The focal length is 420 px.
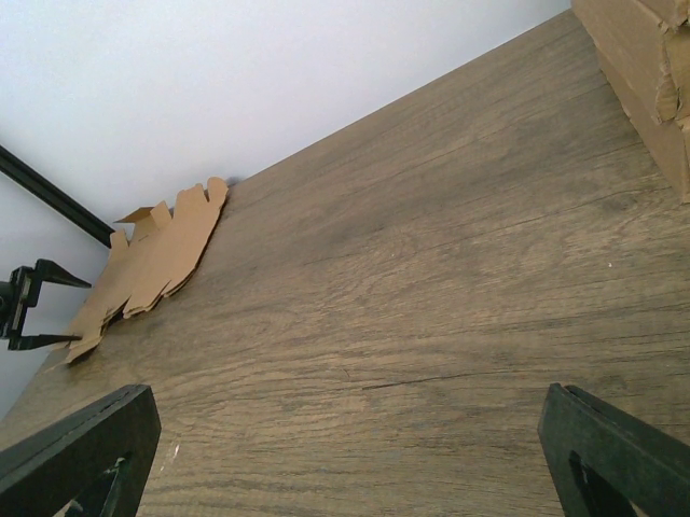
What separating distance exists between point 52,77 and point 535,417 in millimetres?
802

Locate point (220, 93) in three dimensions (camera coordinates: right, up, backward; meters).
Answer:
(-0.184, 0.248, -0.627)

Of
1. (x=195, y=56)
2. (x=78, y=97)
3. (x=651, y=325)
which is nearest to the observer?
(x=651, y=325)

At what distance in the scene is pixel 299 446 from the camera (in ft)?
0.930

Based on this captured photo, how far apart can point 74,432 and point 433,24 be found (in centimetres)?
56.0

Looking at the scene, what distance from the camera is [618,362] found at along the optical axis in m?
0.201

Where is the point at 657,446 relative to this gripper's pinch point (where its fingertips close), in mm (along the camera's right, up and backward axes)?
(47, 6, 31)

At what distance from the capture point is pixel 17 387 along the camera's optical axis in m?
0.727

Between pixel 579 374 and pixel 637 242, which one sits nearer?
pixel 579 374

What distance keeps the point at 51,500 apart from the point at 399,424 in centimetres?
21.1

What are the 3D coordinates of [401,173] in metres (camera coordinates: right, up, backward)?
(0.059, 0.085, -0.425)

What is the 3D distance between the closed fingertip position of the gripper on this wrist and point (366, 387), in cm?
19.4

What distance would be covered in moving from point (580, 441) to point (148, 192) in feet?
2.838

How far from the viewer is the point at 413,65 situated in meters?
0.547

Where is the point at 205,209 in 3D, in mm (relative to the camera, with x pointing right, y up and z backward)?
(-231, 83, -706)

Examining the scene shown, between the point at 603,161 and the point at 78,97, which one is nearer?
the point at 603,161

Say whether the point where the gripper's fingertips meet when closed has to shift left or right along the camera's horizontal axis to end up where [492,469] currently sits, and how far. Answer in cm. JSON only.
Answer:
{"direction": "right", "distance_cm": 7.1}

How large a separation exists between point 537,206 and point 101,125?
0.717 m

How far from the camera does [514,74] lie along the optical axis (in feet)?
1.370

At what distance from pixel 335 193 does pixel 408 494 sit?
1.090 ft

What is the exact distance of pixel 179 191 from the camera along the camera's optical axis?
0.796 m

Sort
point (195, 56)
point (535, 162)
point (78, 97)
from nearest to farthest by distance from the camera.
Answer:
point (535, 162)
point (195, 56)
point (78, 97)

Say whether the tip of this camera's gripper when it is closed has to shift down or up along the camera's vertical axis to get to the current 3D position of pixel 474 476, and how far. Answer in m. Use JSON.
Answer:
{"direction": "down", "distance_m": 0.074}

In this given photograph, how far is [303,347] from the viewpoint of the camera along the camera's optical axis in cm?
34.5

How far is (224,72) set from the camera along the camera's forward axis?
60.0cm

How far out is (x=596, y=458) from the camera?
7.5 centimetres
